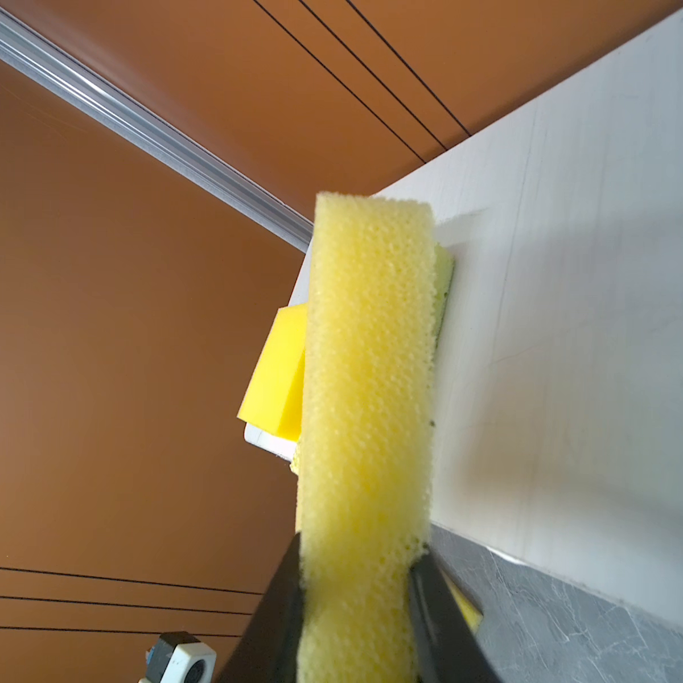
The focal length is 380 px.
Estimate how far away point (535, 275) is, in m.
0.155
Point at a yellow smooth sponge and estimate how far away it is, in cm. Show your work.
Pixel: (364, 477)
Opposite edges: (301, 437), (429, 441)
Size in pixels = √((429 − 301)² + (441 − 437)²) = 128 px
Actual size ≈ 2.5 cm
Depth = focal length × actual size ÷ size in pixels = 380 × 2.5 ÷ 128 = 7.4 cm
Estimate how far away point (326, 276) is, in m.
0.078
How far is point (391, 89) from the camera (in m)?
0.381
